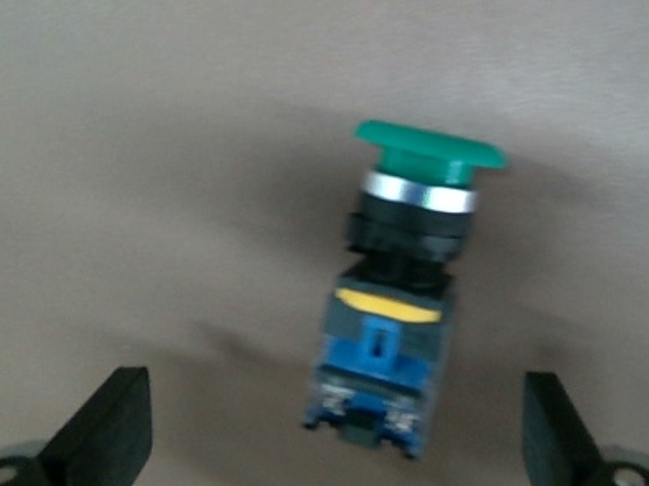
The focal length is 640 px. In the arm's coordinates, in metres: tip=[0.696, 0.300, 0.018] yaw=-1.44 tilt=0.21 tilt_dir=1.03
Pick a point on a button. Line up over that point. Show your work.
Button: at (401, 287)
Where the gripper would land: (342, 387)
Gap right in the picture ≈ 0.018 m
Gap up in the picture ≈ 0.028 m
Picture right, in the arm's axes = (cos(yaw), sin(yaw)) = (cos(-1.44), sin(-1.44)) = (0.130, -0.991)
Picture up, in the arm's axes = (-sin(yaw), cos(yaw)) = (0.991, 0.130)
Move = gap right × picture right + gap up × picture up = 0.018 × (0.130, -0.991) + 0.028 × (0.991, 0.130) = (0.030, -0.014) m
Goal = tip + move = (0.696, 0.300) + (0.030, -0.014) = (0.726, 0.286) m
Length of the move = √(0.030² + (-0.014)²) = 0.033 m
Lined up before moving (within 0.02 m)? 0.033 ≥ 0.02, so no
